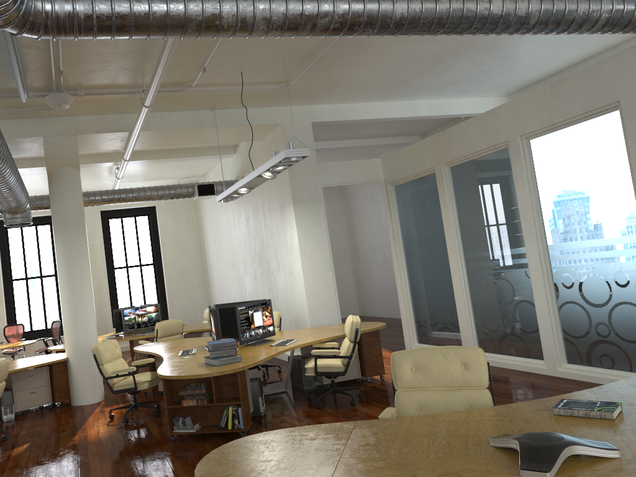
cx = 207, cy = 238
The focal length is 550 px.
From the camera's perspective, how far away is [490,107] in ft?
34.2

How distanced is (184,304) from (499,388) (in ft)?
33.1

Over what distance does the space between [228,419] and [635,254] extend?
4527 mm

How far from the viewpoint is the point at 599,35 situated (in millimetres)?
7897

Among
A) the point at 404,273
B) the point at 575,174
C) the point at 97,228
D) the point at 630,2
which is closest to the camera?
the point at 630,2

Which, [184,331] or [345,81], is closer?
[345,81]

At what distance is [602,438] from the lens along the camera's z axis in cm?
248

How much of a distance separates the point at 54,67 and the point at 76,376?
456 centimetres

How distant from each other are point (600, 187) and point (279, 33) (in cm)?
427

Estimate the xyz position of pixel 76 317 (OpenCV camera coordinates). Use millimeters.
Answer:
(-2040, 1225, 8518)

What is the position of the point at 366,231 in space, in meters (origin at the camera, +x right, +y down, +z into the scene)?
(4.60, -0.21, 16.02)

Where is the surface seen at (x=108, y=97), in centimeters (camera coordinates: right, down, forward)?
(-144, -203, 794)

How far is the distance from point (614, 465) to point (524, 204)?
17.5ft

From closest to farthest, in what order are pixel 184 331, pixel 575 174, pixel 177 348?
1. pixel 575 174
2. pixel 177 348
3. pixel 184 331

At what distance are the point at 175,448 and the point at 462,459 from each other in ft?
12.1

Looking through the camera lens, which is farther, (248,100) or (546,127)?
(248,100)

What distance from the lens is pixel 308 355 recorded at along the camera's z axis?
7823 mm

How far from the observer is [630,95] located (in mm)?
5438

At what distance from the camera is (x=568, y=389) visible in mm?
6015

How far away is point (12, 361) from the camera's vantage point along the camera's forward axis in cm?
903

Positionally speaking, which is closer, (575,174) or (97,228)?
(575,174)

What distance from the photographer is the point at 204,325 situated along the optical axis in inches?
451

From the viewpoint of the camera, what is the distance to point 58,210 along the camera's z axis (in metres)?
8.65
